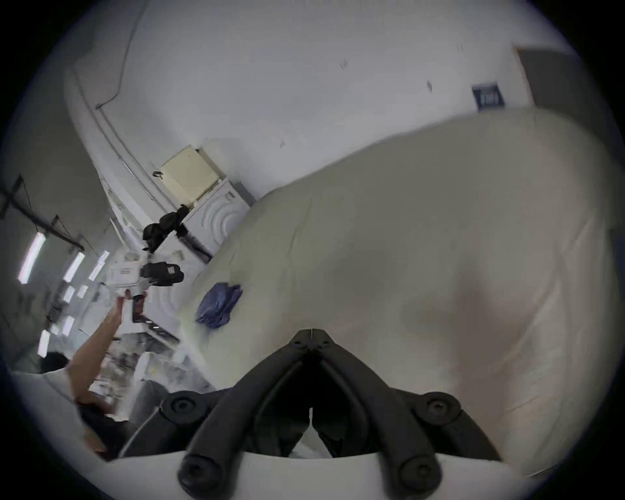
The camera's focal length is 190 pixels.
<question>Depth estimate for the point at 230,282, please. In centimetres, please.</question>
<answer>approximately 68.3 cm</answer>
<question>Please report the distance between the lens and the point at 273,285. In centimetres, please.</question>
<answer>approximately 50.9 cm</answer>
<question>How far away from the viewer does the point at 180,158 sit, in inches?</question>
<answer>approximately 46.2 in</answer>
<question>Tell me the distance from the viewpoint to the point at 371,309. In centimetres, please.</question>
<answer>approximately 30.2 cm</answer>
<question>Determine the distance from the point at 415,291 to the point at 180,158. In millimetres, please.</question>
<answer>approximately 1781 mm</answer>
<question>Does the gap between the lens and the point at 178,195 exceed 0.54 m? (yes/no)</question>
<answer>yes</answer>
